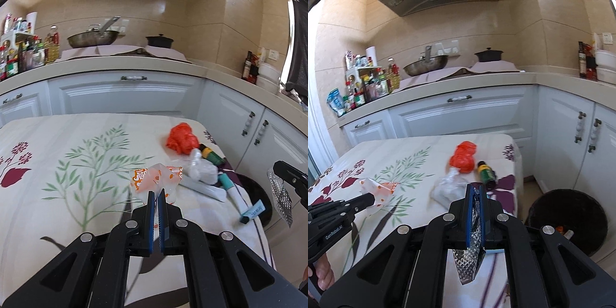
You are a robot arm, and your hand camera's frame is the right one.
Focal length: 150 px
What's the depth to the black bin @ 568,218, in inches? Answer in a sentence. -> The depth of the black bin @ 568,218 is 15.6in.
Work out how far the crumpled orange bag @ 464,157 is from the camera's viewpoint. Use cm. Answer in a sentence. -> In this image, the depth of the crumpled orange bag @ 464,157 is roughly 28.4cm.
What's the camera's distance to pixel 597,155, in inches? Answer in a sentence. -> Along the camera's viewing axis, pixel 597,155 is 12.4in out.
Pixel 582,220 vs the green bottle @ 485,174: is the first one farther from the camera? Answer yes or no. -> Yes.
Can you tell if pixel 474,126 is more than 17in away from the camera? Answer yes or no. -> Yes.
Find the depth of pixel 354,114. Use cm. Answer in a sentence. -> Along the camera's viewing axis, pixel 354,114 is 66.5cm out.
